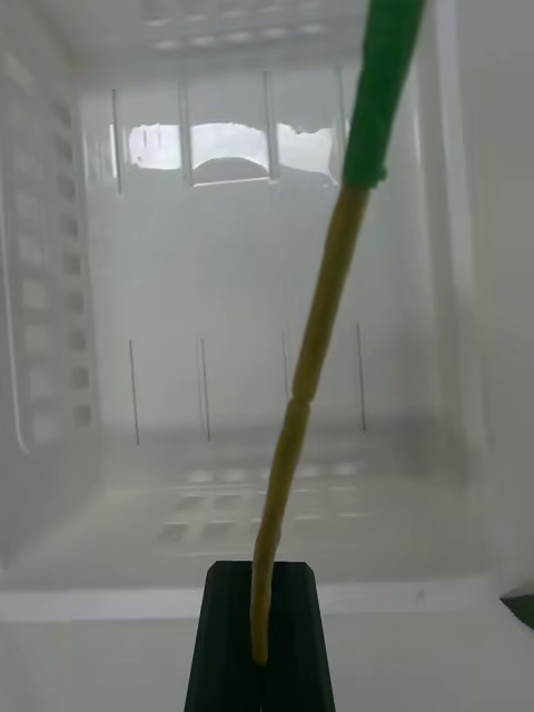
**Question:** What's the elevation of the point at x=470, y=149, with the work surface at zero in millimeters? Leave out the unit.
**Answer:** 0

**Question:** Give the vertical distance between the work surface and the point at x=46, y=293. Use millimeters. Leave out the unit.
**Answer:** 61

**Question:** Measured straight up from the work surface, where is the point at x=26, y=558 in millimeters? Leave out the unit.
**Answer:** 107

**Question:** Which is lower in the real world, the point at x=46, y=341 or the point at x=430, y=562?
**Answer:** point at x=46, y=341

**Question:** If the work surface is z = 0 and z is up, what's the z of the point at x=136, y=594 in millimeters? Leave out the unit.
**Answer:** 117

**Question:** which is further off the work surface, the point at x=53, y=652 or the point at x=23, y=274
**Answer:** point at x=23, y=274

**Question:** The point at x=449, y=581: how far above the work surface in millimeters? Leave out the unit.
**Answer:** 117

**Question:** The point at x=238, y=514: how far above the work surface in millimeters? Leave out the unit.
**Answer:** 49

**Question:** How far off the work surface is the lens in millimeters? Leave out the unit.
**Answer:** 309

